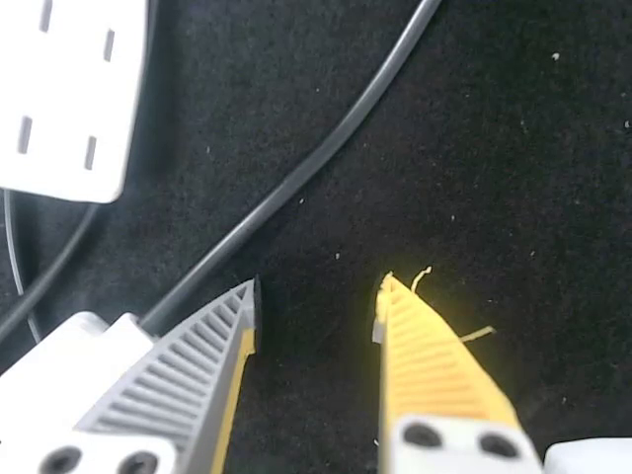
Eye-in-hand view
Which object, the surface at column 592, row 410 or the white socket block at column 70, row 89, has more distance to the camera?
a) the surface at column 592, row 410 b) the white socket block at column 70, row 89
a) the surface at column 592, row 410
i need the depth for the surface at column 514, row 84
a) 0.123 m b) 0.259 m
a) 0.123 m
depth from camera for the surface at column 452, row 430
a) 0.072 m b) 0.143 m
a) 0.072 m
